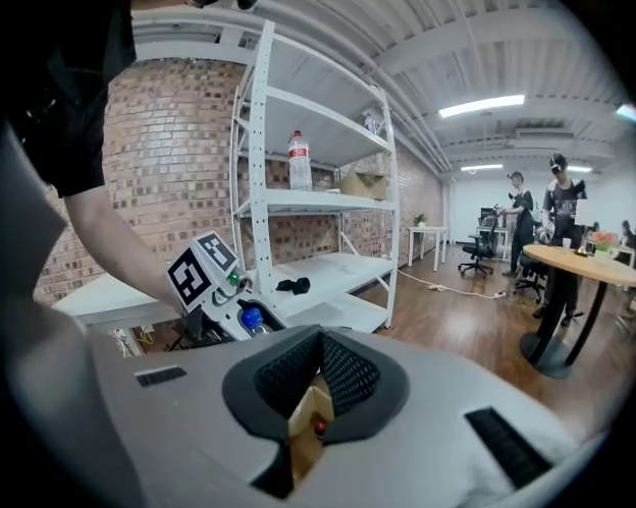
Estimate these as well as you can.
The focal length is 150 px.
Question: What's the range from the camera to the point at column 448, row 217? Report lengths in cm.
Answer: ~432.8 centimeters

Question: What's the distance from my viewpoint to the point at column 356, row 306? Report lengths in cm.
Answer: ~129.2 centimeters

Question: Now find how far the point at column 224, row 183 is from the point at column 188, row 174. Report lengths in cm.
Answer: ~25.2 centimeters

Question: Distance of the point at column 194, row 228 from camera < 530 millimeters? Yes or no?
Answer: no

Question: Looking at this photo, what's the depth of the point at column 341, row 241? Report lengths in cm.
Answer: ~154.9 centimeters

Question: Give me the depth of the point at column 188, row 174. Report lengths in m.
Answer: ~0.739 meters

